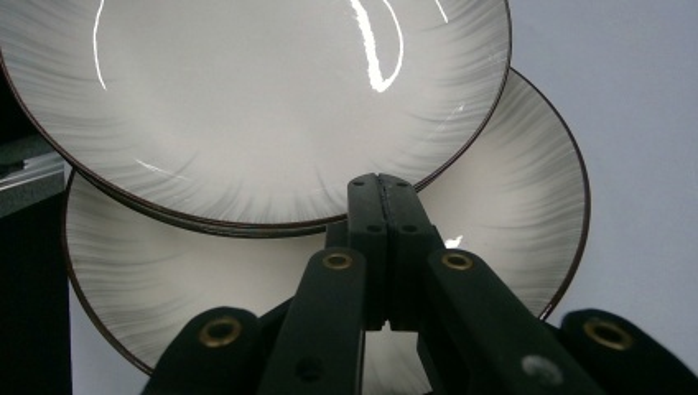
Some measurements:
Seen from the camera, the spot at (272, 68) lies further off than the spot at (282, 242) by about 5.0 centimetres.
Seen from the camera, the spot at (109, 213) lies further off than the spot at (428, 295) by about 4.7 centimetres.
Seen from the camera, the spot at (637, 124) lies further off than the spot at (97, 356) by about 6.5 centimetres.
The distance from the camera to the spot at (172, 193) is 12.8 centimetres.
